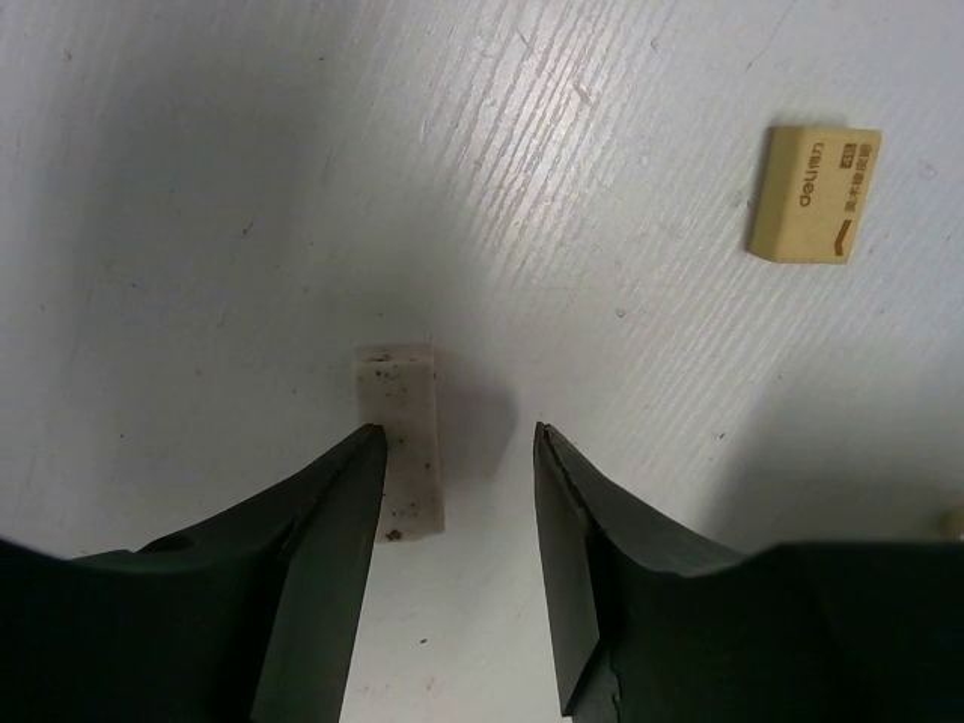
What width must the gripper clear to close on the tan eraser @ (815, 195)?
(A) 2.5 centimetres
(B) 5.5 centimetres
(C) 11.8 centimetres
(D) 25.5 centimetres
A

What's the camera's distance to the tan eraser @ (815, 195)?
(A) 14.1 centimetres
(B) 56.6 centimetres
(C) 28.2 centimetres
A

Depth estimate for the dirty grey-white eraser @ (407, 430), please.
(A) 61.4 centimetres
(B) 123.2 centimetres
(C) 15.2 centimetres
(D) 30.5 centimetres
C

